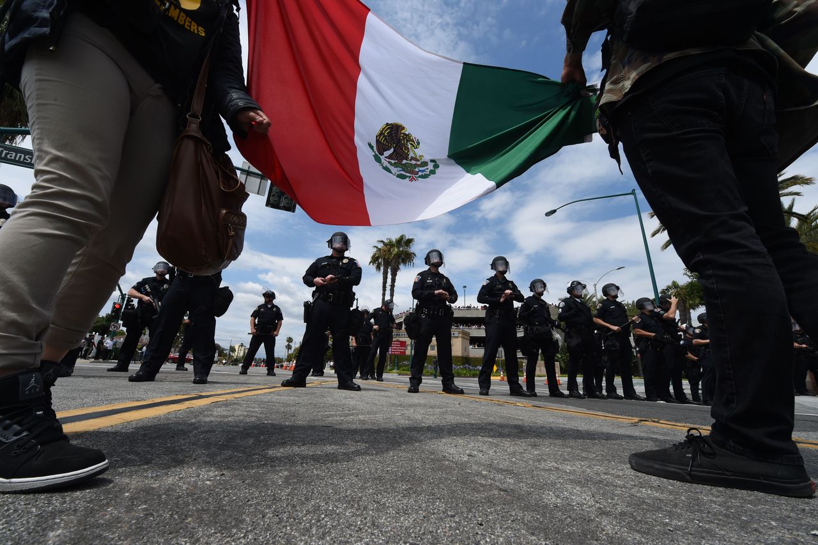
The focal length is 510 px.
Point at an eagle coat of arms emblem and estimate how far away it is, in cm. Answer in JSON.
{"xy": [401, 154], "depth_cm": 200.0}
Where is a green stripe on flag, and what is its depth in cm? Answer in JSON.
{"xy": [514, 120], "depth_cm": 204.8}
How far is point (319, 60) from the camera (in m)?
1.976
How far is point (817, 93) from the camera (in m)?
1.297
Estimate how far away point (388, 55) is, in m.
2.111
